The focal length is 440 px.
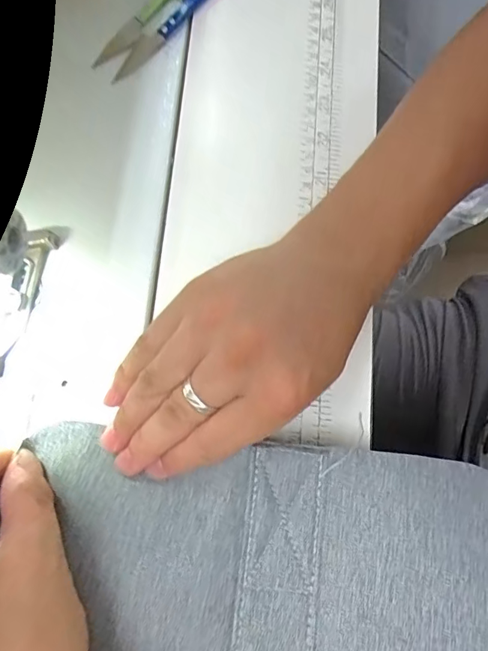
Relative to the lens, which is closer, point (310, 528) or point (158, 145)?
point (310, 528)

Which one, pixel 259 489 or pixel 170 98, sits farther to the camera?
pixel 170 98

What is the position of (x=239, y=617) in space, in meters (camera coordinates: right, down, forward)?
(-0.002, 0.123, 0.191)

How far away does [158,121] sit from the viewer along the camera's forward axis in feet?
0.887

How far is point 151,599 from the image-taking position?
0.621ft

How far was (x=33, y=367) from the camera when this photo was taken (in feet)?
0.771

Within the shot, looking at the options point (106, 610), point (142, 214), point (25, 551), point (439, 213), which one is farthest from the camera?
point (142, 214)

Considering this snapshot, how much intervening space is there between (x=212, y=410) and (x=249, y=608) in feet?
0.285

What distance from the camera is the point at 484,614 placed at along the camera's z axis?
0.197m

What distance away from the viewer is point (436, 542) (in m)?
0.200

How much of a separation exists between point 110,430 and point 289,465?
86mm

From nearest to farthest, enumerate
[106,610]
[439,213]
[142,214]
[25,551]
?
[25,551]
[106,610]
[439,213]
[142,214]

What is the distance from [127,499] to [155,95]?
0.774ft

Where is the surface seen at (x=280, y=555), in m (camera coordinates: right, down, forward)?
(0.016, 0.101, 0.198)

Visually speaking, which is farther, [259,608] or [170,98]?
[170,98]

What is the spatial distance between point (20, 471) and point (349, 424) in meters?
0.157

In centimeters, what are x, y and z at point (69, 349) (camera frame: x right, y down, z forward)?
(-9.3, 1.2, 23.9)

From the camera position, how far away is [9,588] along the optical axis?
0.155 meters

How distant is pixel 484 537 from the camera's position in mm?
204

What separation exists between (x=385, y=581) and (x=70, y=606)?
0.426 ft

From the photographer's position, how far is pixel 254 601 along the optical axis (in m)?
0.193

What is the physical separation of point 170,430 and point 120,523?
2.00 inches

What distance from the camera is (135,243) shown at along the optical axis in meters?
0.254
